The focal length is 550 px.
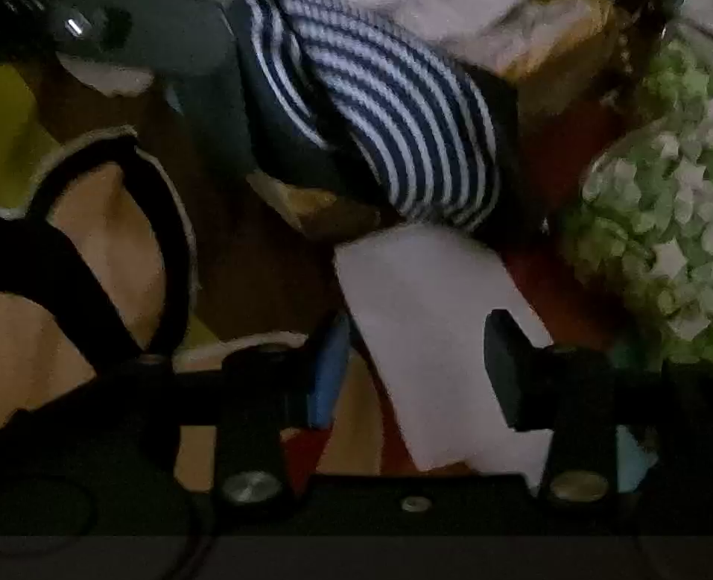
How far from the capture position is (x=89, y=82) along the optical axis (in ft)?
0.856

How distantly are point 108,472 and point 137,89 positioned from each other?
25.0cm

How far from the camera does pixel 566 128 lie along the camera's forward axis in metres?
0.237

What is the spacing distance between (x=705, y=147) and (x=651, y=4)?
0.128 meters

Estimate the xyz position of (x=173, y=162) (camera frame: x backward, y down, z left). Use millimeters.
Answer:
(-251, -58, 88)

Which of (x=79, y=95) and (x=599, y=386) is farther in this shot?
(x=79, y=95)

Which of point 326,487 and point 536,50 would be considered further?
point 536,50

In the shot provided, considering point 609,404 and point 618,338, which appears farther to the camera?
point 618,338

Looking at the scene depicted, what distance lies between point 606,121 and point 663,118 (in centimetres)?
4.6

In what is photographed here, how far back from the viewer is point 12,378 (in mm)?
224

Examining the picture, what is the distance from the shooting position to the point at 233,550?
0.167ft

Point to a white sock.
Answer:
(431, 340)

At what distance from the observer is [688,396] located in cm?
7.2

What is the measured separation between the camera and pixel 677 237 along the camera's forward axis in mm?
183

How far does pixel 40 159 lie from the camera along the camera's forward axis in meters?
0.249

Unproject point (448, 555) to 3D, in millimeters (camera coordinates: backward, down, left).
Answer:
(-49, 26, -8)

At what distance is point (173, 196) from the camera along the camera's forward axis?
24.0 cm

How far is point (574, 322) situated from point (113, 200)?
0.696 ft
